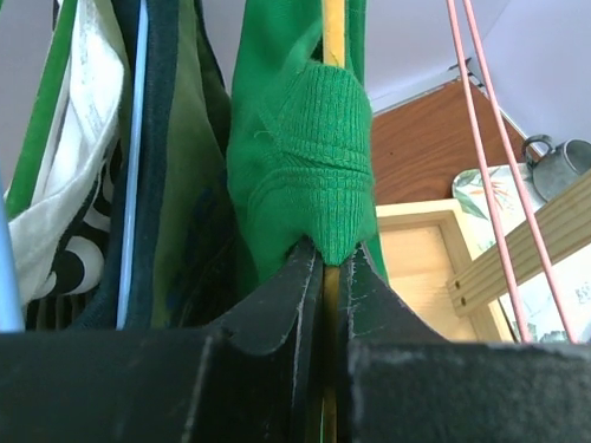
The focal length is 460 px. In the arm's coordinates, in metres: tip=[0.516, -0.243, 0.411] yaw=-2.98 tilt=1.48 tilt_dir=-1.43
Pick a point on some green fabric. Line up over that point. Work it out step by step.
Green fabric: pixel (299, 155)
Where the gripper would land: (335, 240)
Error right in the picture ≈ -0.018 m
Error up in the picture ≈ 0.006 m
Picture right, in the arm's axes = (cos(yaw), sin(yaw)) = (cos(-2.98), sin(-2.98)) = (-0.987, -0.161)
Picture up, in the arm's axes = (-sin(yaw), cos(yaw)) = (0.161, -0.987)
Move = error right × picture right + error up × picture up = -0.018 × (-0.987, -0.161) + 0.006 × (0.161, -0.987) = (0.019, -0.003) m
Goal = tip + move = (0.516, -0.243) + (0.019, -0.003) = (0.535, -0.246) m
Length of the move = √(0.019² + (-0.003)²) = 0.019 m
Lined up to begin with (within 0.02 m)? 0.019 < 0.02, so yes
